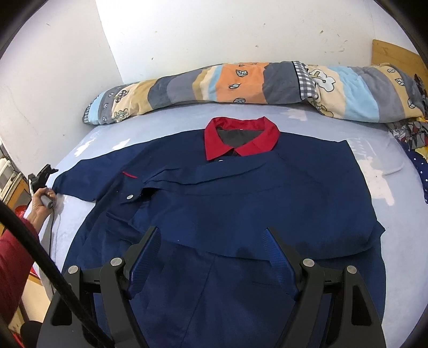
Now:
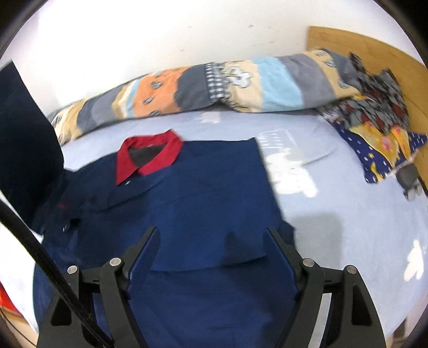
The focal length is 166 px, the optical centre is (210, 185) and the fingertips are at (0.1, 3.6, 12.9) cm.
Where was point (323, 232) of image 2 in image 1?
[397, 239]
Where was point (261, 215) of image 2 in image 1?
[360, 213]
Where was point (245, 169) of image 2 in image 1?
[343, 169]
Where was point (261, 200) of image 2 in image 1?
[360, 200]
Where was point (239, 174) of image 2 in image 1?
[339, 172]
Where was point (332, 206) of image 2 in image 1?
[403, 217]
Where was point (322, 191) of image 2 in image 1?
[397, 202]
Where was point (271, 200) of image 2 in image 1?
[368, 201]
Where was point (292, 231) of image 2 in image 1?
[382, 233]
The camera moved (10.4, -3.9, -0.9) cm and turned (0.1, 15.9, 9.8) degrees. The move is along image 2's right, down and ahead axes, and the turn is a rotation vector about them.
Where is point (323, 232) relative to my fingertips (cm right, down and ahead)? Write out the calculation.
Same point in image 1: (397, 239)
Lens distortion: large, but it has little effect on this depth
Corrected for the turn = (397, 239) rotated by (-0.1, -15.9, -9.8) degrees = (320, 205)
Shift in y = 205 - 232 = -27 px
Pixels from centre = 205 - 185 = 20 px
Depth = (focal length * move down - pixels from centre * move ahead) / shift = (166 * (-3.9) - 20 * (-0.9)) / (-27) = (-647.4 - (-18)) / (-27) = -629.4 / (-27) = 23.3 cm
Right of the camera ≈ 19.8 cm
Down from the camera ≈ 8.3 cm
From the fingertips = (right, down, depth) - fingertips = (19.8, 8.3, 23.3) - (0.1, 3.6, 12.9) = (19.7, 4.7, 10.4) cm
Between the fingers? no
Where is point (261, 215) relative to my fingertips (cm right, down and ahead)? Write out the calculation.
Same point in image 1: (360, 213)
Lens distortion: too large to triangulate
Depth ≈ 24.9 cm
Right of the camera ≈ 8.1 cm
Down from the camera ≈ 4.8 cm
From the fingertips = (right, down, depth) - fingertips = (8.1, 4.8, 24.9) - (0.1, 3.6, 12.9) = (8.0, 1.2, 12.0) cm
Between the fingers? no
